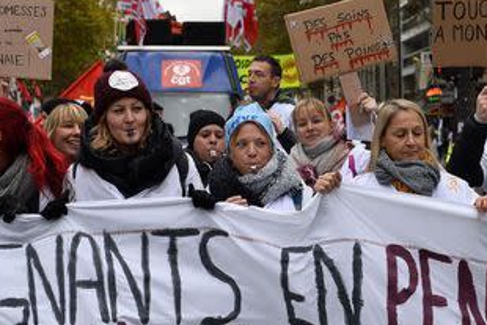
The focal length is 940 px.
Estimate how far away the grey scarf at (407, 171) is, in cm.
371.1
